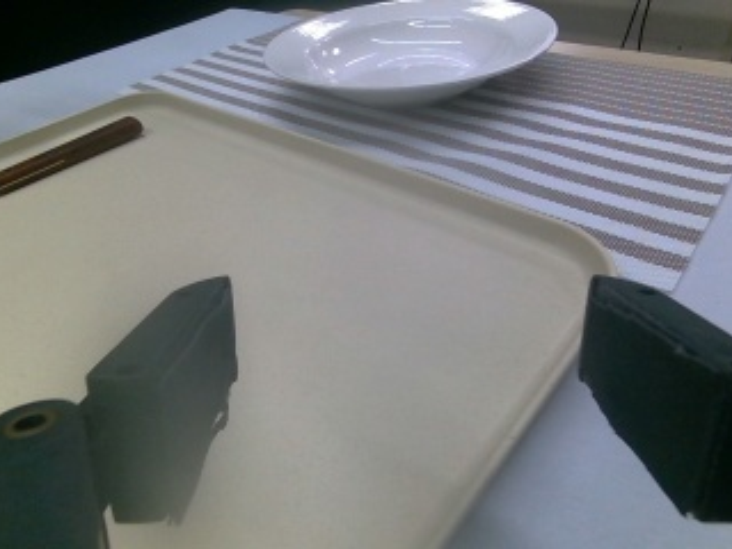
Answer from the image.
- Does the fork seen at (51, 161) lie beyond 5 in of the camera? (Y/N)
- Y
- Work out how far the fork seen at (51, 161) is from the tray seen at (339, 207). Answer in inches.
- The segment joining the fork seen at (51, 161) and the tray seen at (339, 207) has a length of 8.0 in.
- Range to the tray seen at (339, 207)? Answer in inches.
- The camera is separated from the tray seen at (339, 207) by 10.0 in.
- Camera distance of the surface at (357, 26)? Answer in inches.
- The distance between the lens and the surface at (357, 26) is 16.9 in.
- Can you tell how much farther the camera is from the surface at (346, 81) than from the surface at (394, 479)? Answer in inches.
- In this image, the surface at (346, 81) is behind the surface at (394, 479) by roughly 9.4 in.
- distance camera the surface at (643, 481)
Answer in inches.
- The depth of the surface at (643, 481) is 5.5 in.
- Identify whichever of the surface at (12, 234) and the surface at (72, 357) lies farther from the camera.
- Between the surface at (12, 234) and the surface at (72, 357), the one lying at greater depth is the surface at (12, 234).
